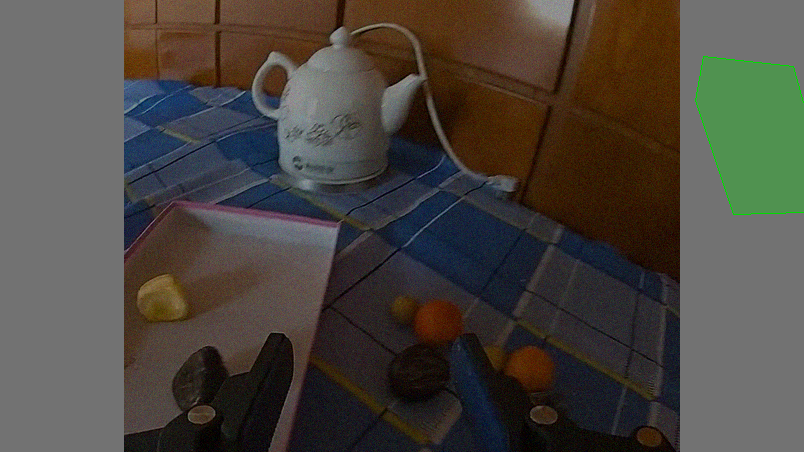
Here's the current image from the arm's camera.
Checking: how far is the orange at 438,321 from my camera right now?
approx. 28.4 cm
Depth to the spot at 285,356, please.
approx. 9.9 cm
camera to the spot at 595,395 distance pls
approx. 27.8 cm
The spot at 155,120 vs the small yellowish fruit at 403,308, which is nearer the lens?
the small yellowish fruit at 403,308
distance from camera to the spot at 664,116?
approx. 38.5 cm
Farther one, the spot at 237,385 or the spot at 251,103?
the spot at 251,103
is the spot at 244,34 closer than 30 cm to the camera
no
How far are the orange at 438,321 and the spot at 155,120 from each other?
approx. 67.2 cm
